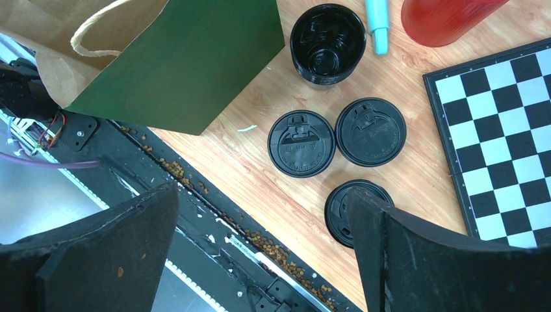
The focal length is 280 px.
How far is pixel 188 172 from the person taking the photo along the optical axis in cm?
50.1

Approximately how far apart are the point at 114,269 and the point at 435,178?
0.47m

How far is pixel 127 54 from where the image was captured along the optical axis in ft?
0.69

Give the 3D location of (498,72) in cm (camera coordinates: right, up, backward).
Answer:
(33.5, 12.1, -40.9)

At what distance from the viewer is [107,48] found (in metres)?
0.30

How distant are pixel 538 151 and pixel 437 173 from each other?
13.6cm

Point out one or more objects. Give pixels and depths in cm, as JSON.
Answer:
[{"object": "cup", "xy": [327, 44], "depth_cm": 40.7}]

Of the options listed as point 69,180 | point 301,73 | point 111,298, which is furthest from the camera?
point 69,180

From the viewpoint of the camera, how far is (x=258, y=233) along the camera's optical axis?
19.16 inches

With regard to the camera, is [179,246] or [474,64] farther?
[179,246]

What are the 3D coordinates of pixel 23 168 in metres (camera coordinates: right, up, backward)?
(-0.467, -0.025, -0.516)

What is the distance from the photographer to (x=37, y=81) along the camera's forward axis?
47.9 cm

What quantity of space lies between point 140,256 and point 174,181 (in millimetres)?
398

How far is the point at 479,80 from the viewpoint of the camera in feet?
1.35

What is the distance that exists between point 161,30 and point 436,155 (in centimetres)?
42.3

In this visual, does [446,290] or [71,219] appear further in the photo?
[71,219]

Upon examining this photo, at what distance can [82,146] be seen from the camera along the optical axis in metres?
0.50

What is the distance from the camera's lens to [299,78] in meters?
0.46
